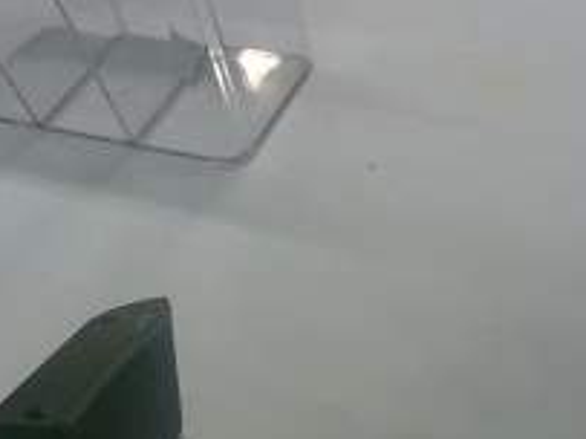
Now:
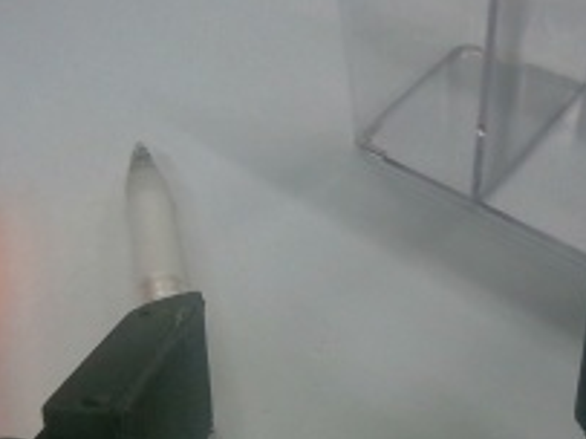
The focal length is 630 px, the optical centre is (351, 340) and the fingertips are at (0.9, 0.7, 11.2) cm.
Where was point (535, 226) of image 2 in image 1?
[79, 131]
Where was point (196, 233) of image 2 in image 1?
out of view
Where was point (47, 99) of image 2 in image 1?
out of view
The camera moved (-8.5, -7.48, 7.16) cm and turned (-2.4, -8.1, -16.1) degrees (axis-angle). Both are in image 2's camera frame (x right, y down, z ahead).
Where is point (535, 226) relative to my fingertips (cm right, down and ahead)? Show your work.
In image 1: (79, 131)
Lens distortion: small
With the camera's turn undone = (79, 131) rotated by (2.4, 8.1, 16.1) degrees = (244, 57)
Shift in x = 244 - 535 = -291 px
Pixels from centre = 244 - 351 = -107 px
Depth = (focal length * move right - pixels from centre * move ahead) / shift = (630 * (-8.5) - (-107) * 7.16) / (-291) = (-5355 - (-766.12)) / (-291) = -4588.88 / (-291) = 15.8 cm
Right of the camera = (x - centre x) * depth / focal length = (535 - 351) * 15.8 / 630 = 4.6 cm
Down from the camera = (y - centre y) * depth / focal length = (226 - 340) * 15.8 / 630 = -2.9 cm
Offset = (right, down, depth) - fingertips = (4.6, -2.9, 15.8) - (0.9, 0.7, 11.2) = (3.7, -3.6, 4.6) cm
Would closing now pinch that exact spot? no
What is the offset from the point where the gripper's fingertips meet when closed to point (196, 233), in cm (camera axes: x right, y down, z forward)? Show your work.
In image 1: out of view, so can't triangulate
Depth: about 16.7 cm
Right of the camera = (x - centre x) * depth / focal length = (196 - 351) * 16.7 / 630 = -4.1 cm
Down from the camera = (y - centre y) * depth / focal length = (233 - 340) * 16.7 / 630 = -2.8 cm
Offset = (right, down, depth) - fingertips = (-4.1, -2.8, 16.7) - (0.9, 0.7, 11.2) = (-5.0, -3.5, 5.5) cm
Would closing now pinch that exact spot? no
